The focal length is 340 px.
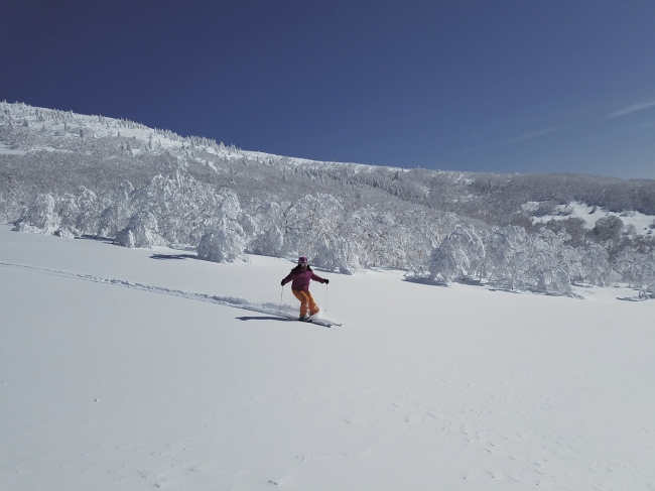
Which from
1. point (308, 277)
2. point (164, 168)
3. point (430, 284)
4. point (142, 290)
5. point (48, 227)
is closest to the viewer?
point (308, 277)

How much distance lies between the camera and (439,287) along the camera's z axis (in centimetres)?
2867

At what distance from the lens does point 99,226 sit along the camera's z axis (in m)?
36.7

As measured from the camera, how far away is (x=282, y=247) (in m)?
36.9

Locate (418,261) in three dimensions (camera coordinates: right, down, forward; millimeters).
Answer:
(13261, 2345, 49188)

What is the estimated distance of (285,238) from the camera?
39438 millimetres

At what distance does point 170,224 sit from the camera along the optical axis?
125 feet

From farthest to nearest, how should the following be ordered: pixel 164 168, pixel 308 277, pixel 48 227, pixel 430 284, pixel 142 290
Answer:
1. pixel 164 168
2. pixel 48 227
3. pixel 430 284
4. pixel 142 290
5. pixel 308 277

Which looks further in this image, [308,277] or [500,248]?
[500,248]

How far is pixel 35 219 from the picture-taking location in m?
38.0

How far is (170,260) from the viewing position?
22219 mm

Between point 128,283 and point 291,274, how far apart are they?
7710 millimetres

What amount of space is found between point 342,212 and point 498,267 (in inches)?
902

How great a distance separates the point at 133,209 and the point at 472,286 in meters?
38.8

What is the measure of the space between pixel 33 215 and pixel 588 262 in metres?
76.4

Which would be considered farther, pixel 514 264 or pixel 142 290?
pixel 514 264

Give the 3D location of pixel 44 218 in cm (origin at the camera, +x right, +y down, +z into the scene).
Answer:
(-3188, -307, 3816)

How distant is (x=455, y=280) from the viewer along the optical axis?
4056 centimetres

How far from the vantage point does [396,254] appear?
50.2 metres

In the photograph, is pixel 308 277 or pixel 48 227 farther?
pixel 48 227

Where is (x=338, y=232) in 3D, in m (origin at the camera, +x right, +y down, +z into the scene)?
(1.33, -1.65, 42.62)

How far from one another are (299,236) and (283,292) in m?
23.8

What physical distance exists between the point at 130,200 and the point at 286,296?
31841 millimetres
